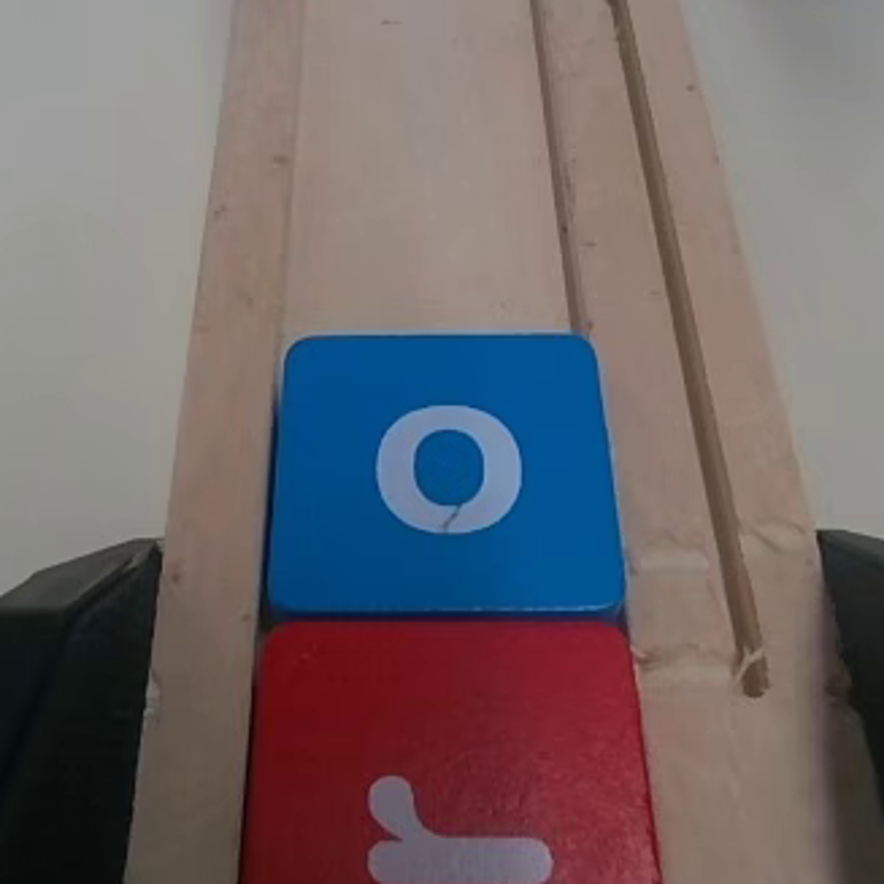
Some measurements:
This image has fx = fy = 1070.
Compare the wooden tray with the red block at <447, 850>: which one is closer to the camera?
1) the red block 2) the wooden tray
1

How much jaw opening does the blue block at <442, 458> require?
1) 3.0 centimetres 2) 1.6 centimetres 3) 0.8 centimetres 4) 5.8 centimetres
1

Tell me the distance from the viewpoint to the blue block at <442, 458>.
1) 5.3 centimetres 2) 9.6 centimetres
2

